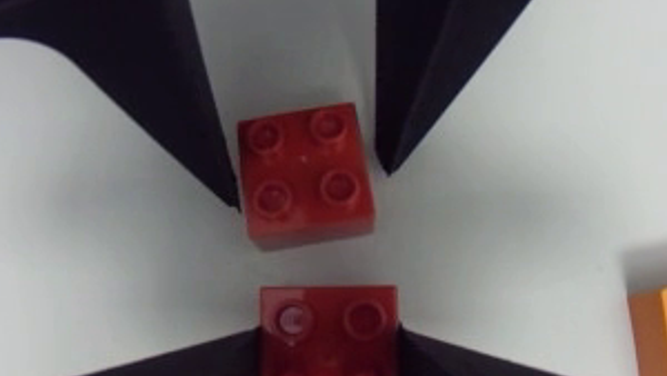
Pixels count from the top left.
### Which is the more distant of the spot at (76,170) and the spot at (134,70)?
The spot at (76,170) is more distant.

### Give me the range from the camera to the spot at (87,250).
Roughly 14.1 cm.

### depth from camera for the spot at (341,61)
The spot at (341,61) sits about 15.6 cm away.

### If I'm looking through this camera, how far away is the spot at (72,85)?
The camera is 15.9 cm from the spot at (72,85).

### Camera distance of the spot at (641,323)?
I'd estimate 12.2 cm.

### How far off is the spot at (87,250) from the spot at (76,170)?
Best guess: 2.7 cm.

### Tell me how far into the scene the spot at (125,107) sits, measured from the camera.
The depth is 8.9 cm.

